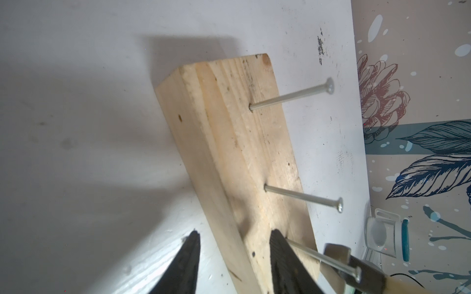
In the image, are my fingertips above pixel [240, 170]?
No.

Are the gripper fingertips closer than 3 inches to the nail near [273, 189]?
Yes.

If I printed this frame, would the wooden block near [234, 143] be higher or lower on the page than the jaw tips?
Higher.

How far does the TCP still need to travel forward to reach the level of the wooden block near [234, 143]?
2.6 centimeters.

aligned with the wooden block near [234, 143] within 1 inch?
No.

